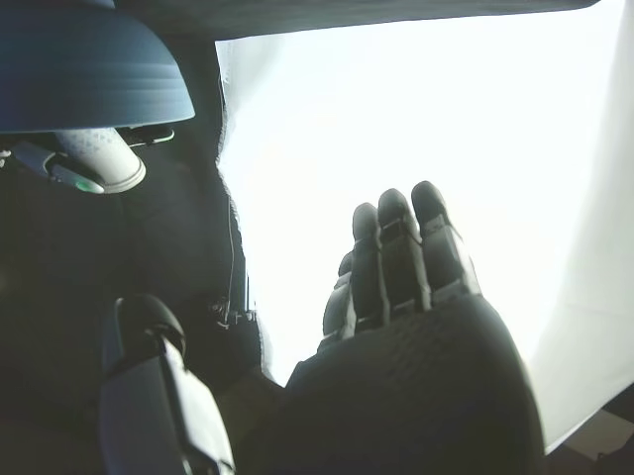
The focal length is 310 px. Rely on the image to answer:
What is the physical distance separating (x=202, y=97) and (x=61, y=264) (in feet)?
1.139

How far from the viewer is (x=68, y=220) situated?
466 millimetres

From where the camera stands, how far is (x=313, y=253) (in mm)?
452

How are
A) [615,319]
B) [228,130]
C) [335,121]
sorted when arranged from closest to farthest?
[615,319]
[335,121]
[228,130]

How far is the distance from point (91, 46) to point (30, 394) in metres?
0.637

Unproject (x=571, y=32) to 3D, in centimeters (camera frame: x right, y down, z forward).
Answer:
(14.7, -13.2, 18.7)

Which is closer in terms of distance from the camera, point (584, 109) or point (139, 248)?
point (584, 109)

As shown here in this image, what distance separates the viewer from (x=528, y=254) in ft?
0.838

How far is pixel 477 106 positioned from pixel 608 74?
0.265ft

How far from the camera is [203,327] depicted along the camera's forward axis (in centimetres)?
60.2

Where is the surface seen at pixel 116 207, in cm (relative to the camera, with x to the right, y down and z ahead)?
(-35.7, -5.5, 49.2)

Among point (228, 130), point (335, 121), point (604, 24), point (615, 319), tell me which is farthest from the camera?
point (228, 130)

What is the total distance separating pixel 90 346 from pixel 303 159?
506mm

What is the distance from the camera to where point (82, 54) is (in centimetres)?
15.4

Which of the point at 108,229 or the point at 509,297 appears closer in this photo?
the point at 509,297

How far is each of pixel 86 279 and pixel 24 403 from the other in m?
0.243

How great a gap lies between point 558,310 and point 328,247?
0.266 meters

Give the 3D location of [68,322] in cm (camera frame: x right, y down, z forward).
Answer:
(-45.2, 13.5, 50.4)

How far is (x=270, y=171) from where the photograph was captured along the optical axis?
0.431 m

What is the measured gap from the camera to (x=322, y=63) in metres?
0.315

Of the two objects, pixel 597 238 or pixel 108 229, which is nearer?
pixel 597 238

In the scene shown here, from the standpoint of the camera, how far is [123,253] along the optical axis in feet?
1.700

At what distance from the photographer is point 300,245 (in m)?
0.464
